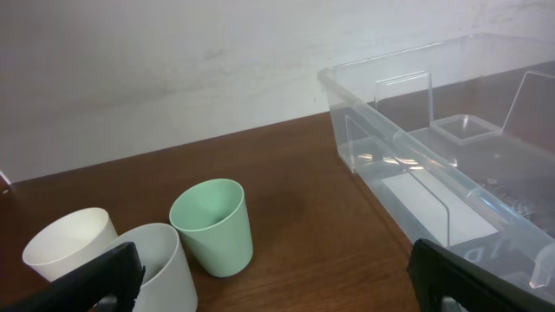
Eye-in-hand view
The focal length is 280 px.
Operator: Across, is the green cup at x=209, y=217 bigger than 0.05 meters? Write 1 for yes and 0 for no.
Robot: 1
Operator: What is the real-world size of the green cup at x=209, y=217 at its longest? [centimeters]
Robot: 10.2 centimeters
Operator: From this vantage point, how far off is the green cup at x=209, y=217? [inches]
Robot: 12.9 inches
